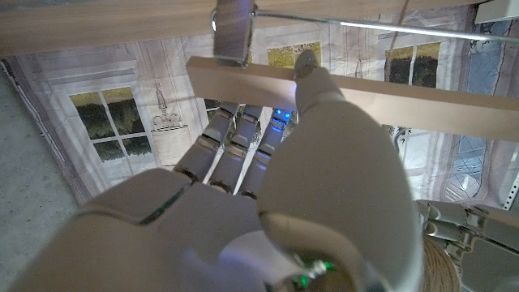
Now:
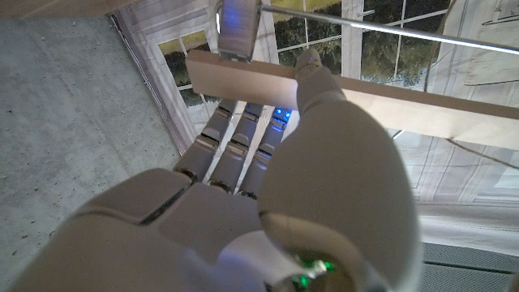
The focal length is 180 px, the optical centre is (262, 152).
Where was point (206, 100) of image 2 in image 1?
[129, 153]
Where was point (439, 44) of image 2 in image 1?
hidden
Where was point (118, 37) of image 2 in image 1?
[8, 83]
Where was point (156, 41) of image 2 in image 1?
[66, 92]
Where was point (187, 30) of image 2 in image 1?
[110, 85]
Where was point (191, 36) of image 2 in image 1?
[115, 90]
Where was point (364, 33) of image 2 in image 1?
hidden
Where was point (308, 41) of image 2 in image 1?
hidden
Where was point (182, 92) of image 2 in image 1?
[97, 145]
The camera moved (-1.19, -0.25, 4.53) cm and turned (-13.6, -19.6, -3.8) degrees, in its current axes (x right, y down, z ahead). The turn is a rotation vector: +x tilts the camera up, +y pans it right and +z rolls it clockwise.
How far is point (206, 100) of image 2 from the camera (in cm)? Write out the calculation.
Same point in image 1: (129, 153)
Lens distortion: small
Without the rotation = (129, 153) rotated by (13.6, 19.6, 3.8) degrees = (207, 107)
Shift in y = 107 − 100 = 7 px, too small to triangulate
Depth ≈ 60.3 cm
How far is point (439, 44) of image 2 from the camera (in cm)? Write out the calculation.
Same point in image 1: hidden, so can't triangulate
Depth ≈ 37.4 cm
